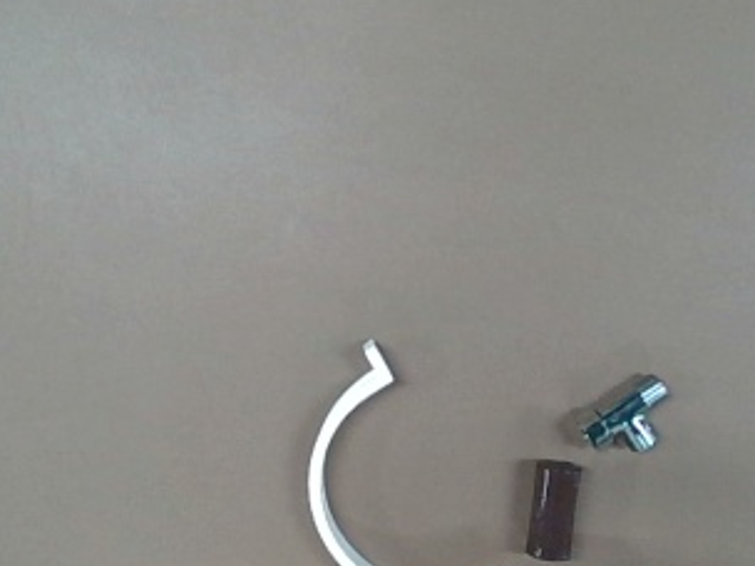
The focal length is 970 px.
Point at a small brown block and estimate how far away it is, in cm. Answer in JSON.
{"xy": [552, 507], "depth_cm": 61.7}
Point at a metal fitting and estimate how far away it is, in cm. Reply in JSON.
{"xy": [629, 413], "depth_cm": 61.0}
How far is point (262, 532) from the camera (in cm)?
64.7
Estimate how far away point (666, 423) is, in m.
0.629
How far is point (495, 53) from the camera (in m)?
0.597
